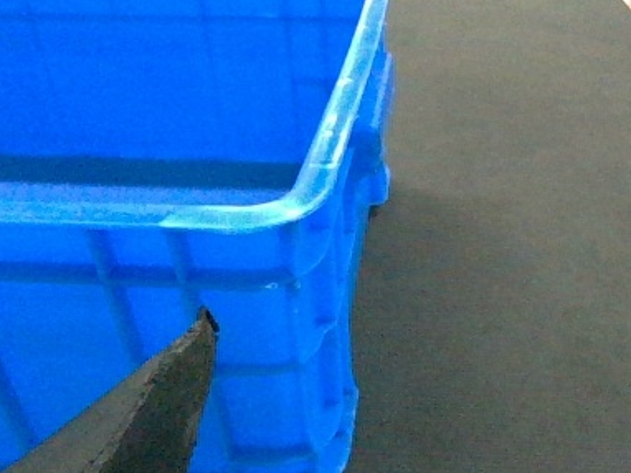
Query: distance camera point <479, 277>
I need it in metres.
Result: approx. 0.46 meters
Query: Along the viewing direction, how far away is the box @ <118, 235> in metres? Write "N/A" for anything that's not in the picture.
Result: approx. 0.24 meters
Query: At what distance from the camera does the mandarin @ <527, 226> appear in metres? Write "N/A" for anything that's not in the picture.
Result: N/A
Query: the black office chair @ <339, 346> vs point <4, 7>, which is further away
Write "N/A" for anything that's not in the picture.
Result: N/A
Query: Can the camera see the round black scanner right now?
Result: nope
Query: Find the distance between point <23, 336> and the camera. I need it in metres.
Result: approx. 0.28 meters
